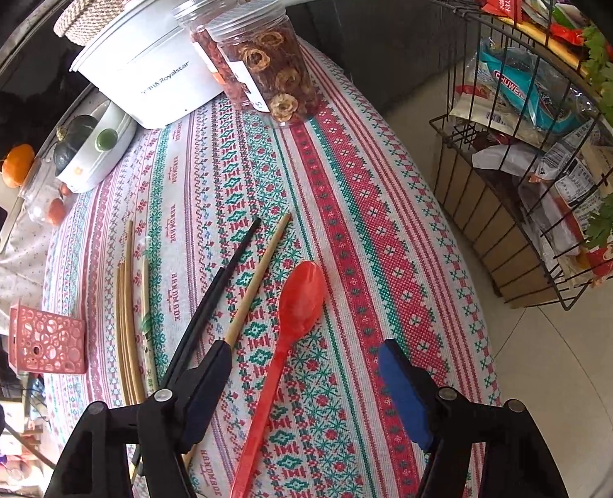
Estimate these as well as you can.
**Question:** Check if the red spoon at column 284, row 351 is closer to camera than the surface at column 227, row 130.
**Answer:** Yep.

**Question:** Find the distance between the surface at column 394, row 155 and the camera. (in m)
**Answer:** About 0.175 m.

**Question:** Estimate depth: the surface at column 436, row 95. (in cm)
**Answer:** About 56.1 cm.

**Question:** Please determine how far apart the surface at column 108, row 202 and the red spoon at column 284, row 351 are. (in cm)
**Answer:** About 31.9 cm.

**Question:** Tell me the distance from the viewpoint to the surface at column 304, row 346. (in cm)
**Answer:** About 14.2 cm.

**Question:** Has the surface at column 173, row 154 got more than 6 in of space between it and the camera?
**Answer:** Yep.

